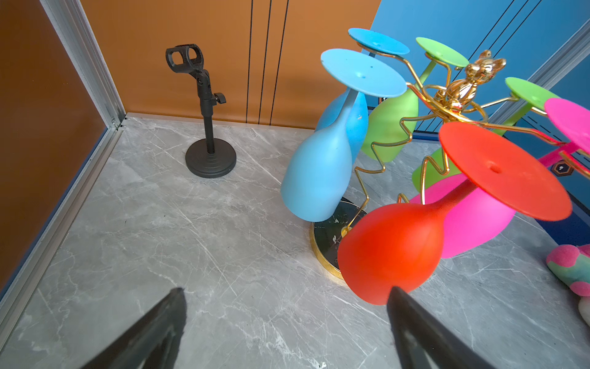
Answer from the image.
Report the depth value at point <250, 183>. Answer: around 47.0 cm
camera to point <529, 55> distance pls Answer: around 59.0 cm
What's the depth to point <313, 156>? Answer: around 22.3 cm
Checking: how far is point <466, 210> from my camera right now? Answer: around 21.2 cm
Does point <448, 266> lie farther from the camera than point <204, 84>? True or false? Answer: true
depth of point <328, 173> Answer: around 22.4 cm
